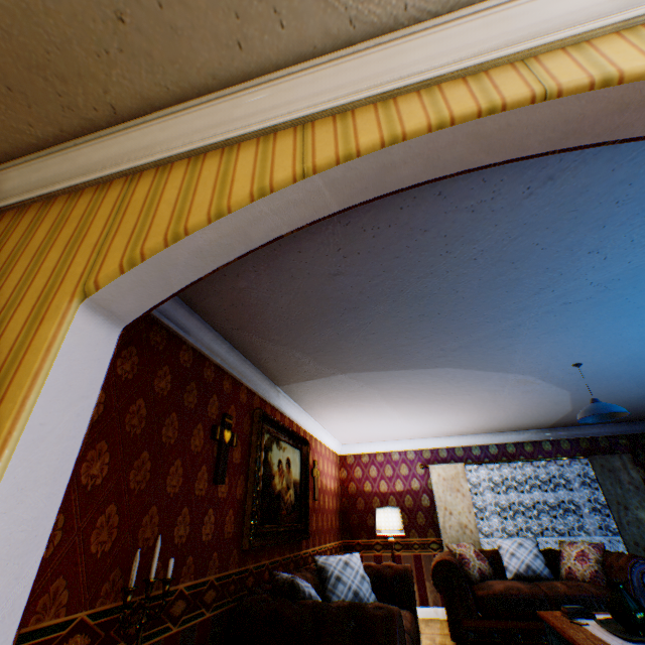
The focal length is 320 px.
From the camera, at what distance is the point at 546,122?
110 cm

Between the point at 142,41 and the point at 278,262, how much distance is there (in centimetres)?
131

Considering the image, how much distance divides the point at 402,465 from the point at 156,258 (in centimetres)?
764

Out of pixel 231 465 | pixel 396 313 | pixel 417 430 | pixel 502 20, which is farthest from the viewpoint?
pixel 417 430

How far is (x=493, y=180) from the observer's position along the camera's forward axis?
1.79 m

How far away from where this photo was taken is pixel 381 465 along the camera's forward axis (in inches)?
299

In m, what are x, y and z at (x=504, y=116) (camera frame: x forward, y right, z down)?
(1.08, 0.61, -0.69)

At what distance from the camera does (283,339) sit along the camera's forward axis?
328 centimetres

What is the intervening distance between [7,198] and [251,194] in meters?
1.40

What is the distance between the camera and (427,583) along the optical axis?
249 inches

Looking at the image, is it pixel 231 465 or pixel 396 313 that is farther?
pixel 231 465

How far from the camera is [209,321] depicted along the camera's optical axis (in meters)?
2.97

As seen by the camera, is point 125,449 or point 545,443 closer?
point 125,449

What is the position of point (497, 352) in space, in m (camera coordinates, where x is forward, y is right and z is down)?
(3.67, 1.99, 0.34)

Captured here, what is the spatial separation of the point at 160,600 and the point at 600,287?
403 cm

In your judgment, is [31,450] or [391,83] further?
[391,83]

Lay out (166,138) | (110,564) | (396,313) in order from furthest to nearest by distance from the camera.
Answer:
(396,313) > (110,564) > (166,138)

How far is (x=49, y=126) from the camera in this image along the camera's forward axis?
149cm

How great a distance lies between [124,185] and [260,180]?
2.34 ft

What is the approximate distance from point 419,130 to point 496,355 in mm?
3290

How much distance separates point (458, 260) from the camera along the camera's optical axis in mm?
2336

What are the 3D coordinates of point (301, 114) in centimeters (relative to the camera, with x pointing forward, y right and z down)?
(127, -8, -82)

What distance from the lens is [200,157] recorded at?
139cm
